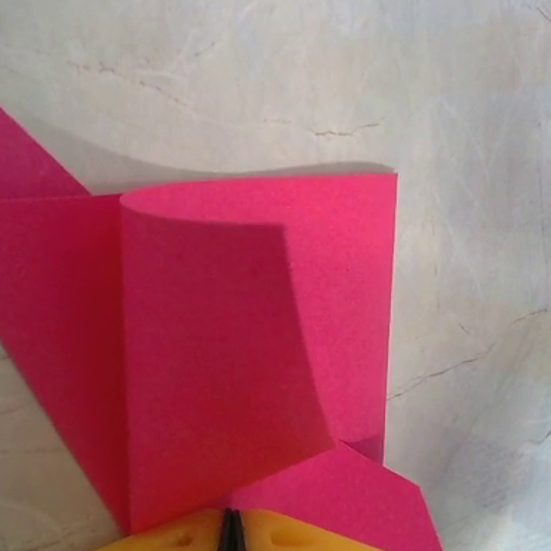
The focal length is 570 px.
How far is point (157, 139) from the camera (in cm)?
7.2
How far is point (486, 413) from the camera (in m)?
0.160
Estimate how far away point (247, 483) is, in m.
0.093
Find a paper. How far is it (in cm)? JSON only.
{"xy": [195, 329], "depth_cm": 8.1}
